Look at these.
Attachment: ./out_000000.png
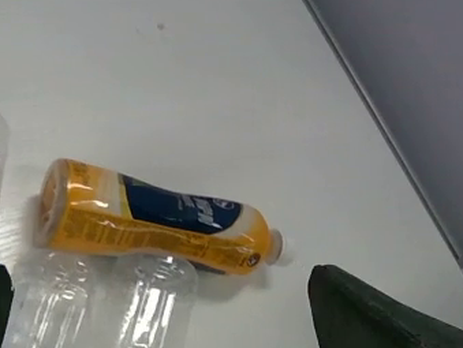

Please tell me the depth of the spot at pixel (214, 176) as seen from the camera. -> approximately 520 millimeters
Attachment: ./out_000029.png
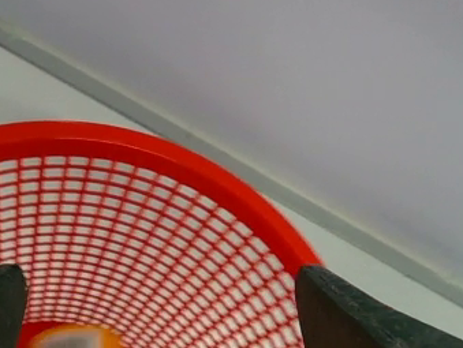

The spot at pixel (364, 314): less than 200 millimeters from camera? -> yes
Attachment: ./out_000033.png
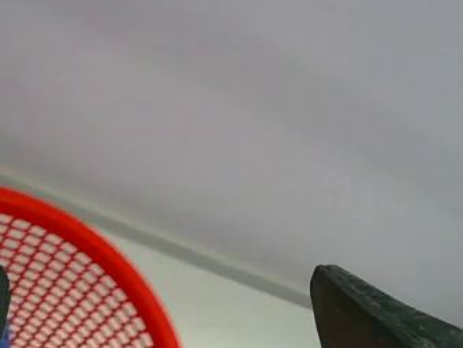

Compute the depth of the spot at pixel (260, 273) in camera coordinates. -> approximately 767 millimeters
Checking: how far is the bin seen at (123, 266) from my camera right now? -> approximately 345 millimeters
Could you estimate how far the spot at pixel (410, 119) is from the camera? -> approximately 603 millimeters
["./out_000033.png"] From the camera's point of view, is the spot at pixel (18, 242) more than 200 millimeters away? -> yes
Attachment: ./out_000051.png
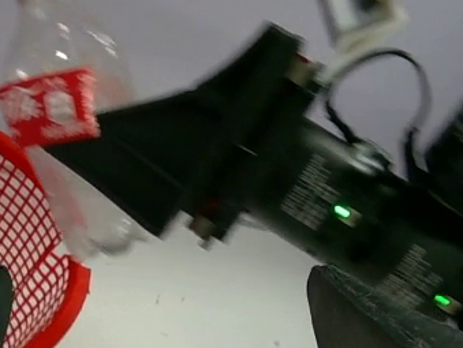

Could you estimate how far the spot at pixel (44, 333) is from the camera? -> approximately 311 millimeters
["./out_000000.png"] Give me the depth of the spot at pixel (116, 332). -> approximately 389 millimeters
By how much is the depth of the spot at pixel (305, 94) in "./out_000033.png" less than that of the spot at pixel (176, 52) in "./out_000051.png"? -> 151 millimeters
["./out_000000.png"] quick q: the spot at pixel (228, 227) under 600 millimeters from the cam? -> yes
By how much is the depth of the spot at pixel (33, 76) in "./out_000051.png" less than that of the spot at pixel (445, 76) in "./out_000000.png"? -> 460 millimeters
